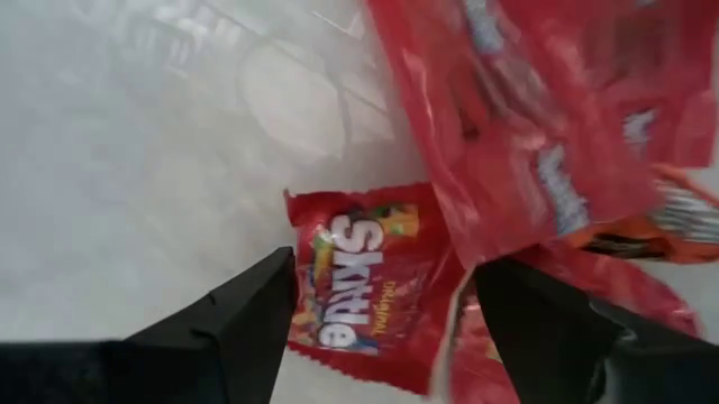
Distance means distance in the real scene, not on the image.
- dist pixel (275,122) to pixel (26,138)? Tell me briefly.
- Around 92 mm, point to point.
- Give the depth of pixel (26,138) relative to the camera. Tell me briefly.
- About 130 mm.
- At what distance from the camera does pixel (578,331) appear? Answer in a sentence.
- It's 66 mm away.
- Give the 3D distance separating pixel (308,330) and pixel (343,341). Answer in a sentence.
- My estimate is 12 mm.
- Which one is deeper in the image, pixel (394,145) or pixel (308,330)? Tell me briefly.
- pixel (394,145)
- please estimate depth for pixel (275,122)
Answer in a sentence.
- It's 126 mm away.
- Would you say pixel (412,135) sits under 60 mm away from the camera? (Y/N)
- N
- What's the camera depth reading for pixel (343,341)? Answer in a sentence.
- That's 109 mm.
